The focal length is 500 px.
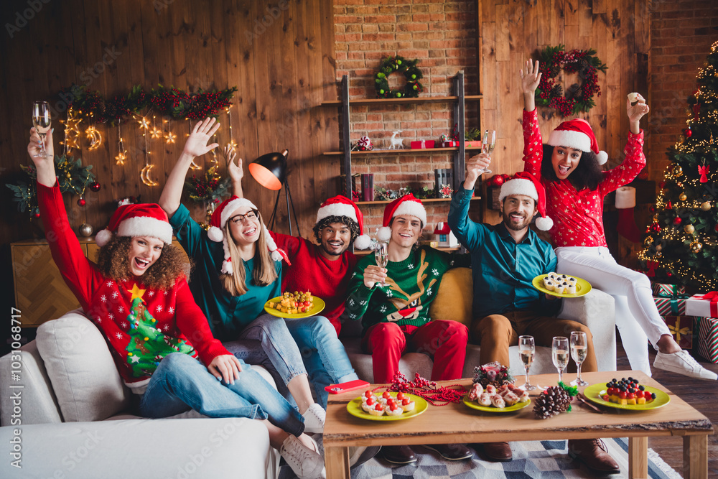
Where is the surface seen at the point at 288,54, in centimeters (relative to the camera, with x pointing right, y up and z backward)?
(-62, 164, -443)

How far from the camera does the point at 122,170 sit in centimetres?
448

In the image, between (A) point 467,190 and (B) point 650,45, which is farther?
(B) point 650,45

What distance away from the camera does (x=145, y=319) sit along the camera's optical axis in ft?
6.12

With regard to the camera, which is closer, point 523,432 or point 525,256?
point 523,432

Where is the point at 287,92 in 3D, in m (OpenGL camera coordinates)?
(-0.64, 1.31, -4.46)

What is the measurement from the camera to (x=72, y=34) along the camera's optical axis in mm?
4355

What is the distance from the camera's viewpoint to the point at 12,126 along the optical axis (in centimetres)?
441

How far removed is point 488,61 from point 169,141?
293 centimetres

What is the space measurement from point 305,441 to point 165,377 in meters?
0.51

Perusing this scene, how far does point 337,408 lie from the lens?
1.53m

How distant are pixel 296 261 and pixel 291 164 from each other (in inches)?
86.5

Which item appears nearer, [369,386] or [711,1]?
[369,386]

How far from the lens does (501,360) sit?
2043mm

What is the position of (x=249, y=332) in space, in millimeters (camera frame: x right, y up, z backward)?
(-465, -393, -2113)

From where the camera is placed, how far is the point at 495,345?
208cm

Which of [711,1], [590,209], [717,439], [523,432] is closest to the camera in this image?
[523,432]

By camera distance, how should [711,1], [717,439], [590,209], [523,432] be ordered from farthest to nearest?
[711,1] > [590,209] > [717,439] > [523,432]

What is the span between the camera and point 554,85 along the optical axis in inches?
174

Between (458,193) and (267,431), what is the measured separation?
142 centimetres

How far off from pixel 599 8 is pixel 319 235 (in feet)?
11.8

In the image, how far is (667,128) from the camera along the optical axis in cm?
443

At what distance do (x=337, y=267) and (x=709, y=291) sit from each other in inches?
107
